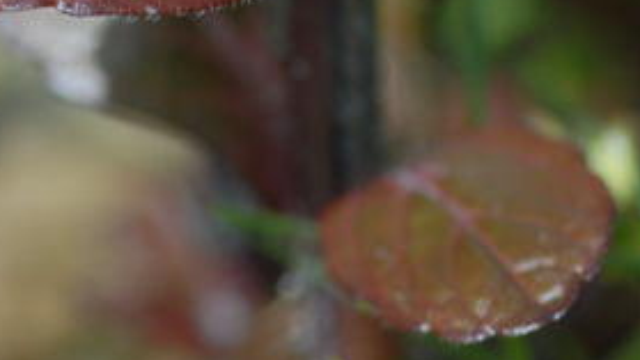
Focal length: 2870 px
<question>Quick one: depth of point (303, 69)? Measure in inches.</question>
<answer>7.2 in.</answer>
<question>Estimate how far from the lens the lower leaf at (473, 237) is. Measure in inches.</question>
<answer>6.8 in.</answer>
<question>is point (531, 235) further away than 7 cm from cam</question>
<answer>Yes.</answer>
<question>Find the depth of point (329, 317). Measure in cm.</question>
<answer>19.1 cm.</answer>
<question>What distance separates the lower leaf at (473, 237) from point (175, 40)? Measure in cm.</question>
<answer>3.1 cm.</answer>
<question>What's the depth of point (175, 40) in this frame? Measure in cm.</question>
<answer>19.5 cm.</answer>
